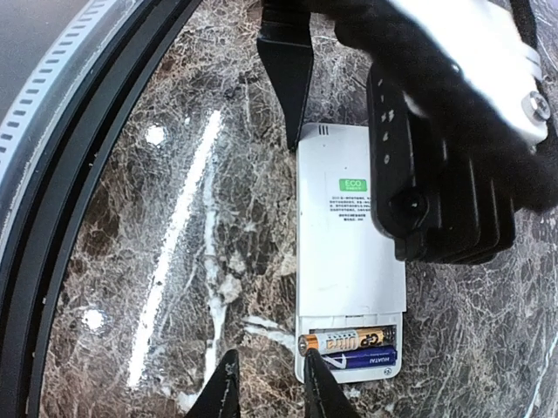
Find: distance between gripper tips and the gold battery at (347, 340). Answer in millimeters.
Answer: The gap is 51 millimeters.
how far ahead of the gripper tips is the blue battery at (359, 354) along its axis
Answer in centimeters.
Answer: Something like 2.3 centimeters.
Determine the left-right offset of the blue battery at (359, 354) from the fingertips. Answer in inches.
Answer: Something like 1.7 inches to the right.
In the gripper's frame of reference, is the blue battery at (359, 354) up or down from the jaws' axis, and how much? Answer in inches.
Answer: Move 1.2 inches down.
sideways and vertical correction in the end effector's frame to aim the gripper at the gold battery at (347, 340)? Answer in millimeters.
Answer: Go 35 millimeters to the right and 23 millimeters down.
